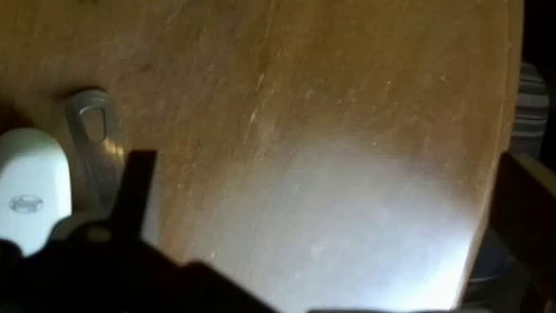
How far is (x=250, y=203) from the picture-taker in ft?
0.961

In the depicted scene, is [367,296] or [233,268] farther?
[367,296]

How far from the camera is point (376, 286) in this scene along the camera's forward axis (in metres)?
0.352

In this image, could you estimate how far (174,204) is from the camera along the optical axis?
274mm

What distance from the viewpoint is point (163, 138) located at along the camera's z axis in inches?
10.20

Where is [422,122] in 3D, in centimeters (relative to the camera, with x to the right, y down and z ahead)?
(7.1, -1.8, 32.2)

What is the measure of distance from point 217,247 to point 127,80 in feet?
0.309

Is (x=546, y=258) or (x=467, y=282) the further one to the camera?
(x=467, y=282)

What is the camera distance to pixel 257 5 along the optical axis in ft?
0.840

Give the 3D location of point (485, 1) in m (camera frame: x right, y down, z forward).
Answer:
(0.100, -0.076, 0.312)

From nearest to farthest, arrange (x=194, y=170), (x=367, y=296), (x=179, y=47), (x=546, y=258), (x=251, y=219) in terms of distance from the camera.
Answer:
(x=546, y=258) → (x=179, y=47) → (x=194, y=170) → (x=251, y=219) → (x=367, y=296)

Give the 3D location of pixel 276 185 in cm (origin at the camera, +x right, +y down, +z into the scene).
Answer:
(-0.1, 1.3, 29.5)

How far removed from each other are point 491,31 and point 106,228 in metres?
0.259

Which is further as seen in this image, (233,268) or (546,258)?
(233,268)

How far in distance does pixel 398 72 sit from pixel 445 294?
0.147 m

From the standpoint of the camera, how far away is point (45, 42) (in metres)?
0.222

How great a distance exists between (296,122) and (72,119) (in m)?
0.102

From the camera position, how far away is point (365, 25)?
0.936ft

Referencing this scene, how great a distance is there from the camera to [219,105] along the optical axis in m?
0.266

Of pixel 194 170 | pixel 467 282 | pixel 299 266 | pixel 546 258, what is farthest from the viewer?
pixel 467 282

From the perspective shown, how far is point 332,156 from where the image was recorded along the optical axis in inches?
11.99

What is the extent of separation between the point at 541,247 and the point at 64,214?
0.159 meters

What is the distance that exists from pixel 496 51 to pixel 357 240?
0.389ft
